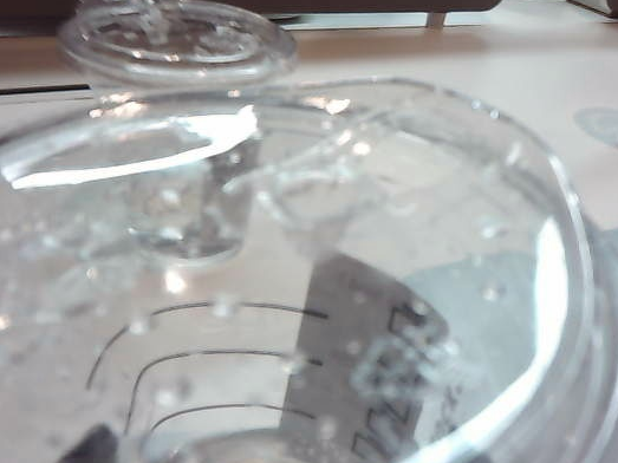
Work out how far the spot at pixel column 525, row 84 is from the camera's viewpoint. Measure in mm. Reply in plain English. From the lens, the spot at pixel column 525, row 84 is about 569 mm away.
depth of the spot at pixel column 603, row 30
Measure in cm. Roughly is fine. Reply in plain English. The range from the camera to the spot at pixel column 603, row 30 is 81 cm.
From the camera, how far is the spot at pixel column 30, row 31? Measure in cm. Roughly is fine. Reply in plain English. The camera is separated from the spot at pixel column 30, row 31 by 53 cm.
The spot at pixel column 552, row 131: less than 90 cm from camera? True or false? true
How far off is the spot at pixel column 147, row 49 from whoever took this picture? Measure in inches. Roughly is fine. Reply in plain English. Seen from the camera, the spot at pixel column 147, row 49 lies at a depth of 9 in.
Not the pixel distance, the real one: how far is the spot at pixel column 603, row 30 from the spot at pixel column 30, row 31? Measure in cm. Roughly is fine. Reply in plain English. Measured in 3D, the distance from the spot at pixel column 603, row 30 to the spot at pixel column 30, row 31 is 78 cm.
